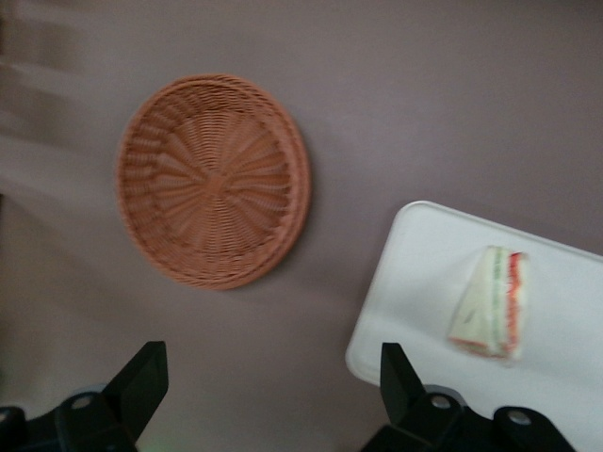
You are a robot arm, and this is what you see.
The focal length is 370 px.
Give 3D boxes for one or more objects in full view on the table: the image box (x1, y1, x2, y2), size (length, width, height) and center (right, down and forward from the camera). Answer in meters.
round wicker basket: [117, 74, 310, 289], [0.282, 0.281, 0.058], [-0.123, -0.059, 0.525] m

